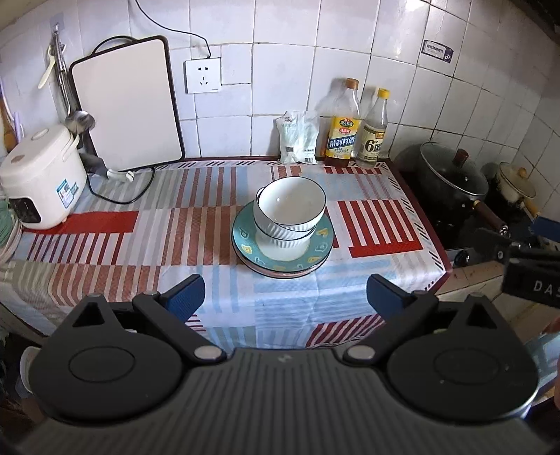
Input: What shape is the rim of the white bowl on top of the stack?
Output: The rim of the bowl is round.
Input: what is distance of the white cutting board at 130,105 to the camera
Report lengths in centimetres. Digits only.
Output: 52.6
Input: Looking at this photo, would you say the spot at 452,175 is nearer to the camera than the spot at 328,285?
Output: no
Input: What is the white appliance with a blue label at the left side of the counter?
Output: It looks like a rice cooker.
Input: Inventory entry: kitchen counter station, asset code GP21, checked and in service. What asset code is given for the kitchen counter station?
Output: GP21
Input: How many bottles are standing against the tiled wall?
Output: There are two bottles against the wall.
